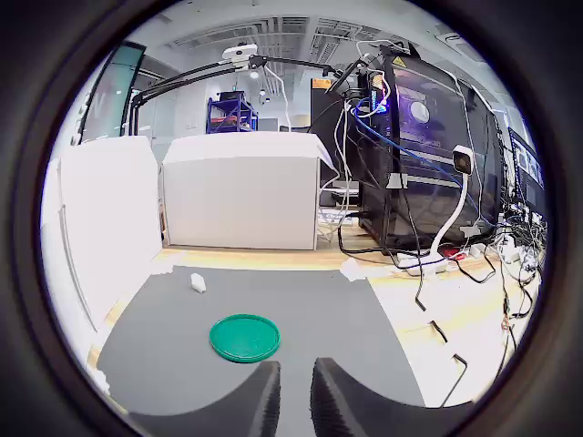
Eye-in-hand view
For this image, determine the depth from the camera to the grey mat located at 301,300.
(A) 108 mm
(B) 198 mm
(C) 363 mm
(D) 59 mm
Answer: C
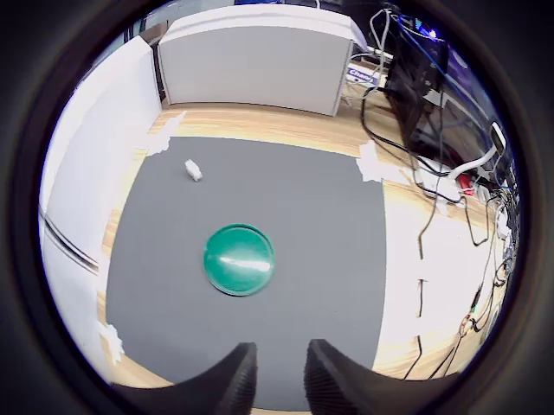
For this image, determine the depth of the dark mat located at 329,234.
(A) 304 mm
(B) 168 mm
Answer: A
